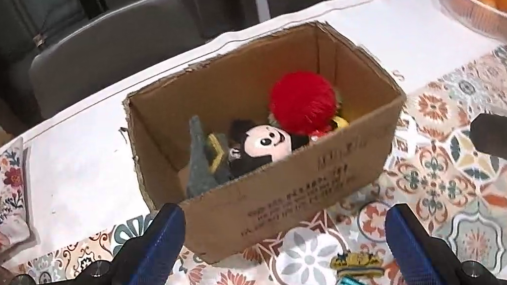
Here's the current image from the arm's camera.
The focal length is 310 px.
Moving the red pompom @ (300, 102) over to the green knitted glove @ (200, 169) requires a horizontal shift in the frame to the left.
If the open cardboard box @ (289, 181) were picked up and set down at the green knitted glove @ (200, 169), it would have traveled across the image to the left.
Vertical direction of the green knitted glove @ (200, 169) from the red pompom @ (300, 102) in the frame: down
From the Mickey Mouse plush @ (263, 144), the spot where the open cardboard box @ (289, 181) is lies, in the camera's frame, 27 mm right, 26 mm down and 88 mm back.
